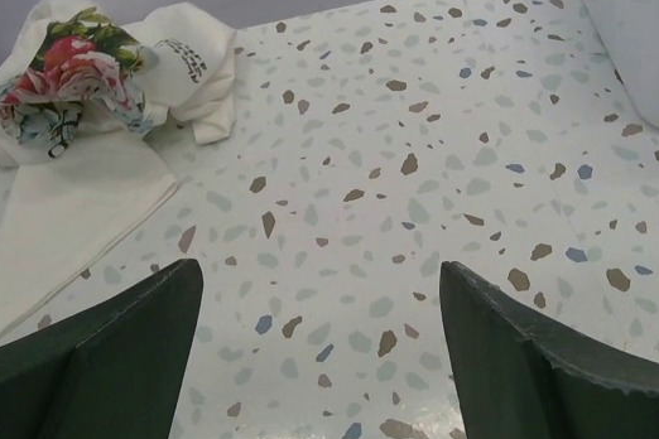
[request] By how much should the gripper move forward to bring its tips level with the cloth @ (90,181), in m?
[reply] 0.24 meters
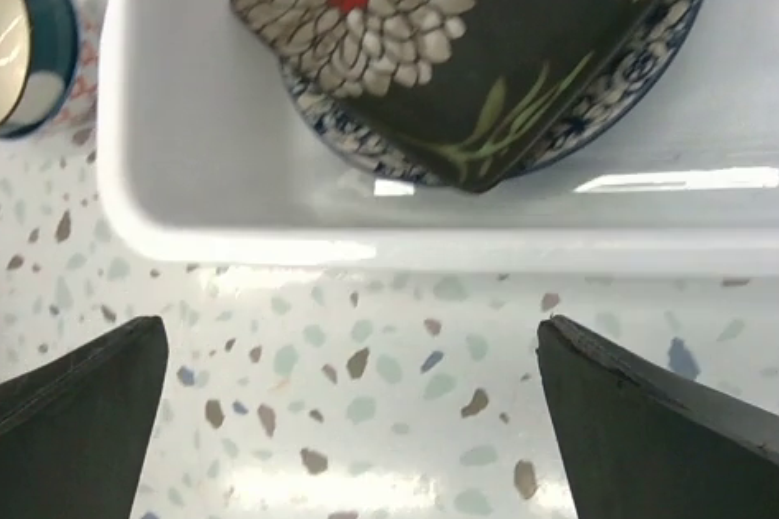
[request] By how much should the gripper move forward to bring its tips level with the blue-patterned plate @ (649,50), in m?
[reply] 0.16 meters
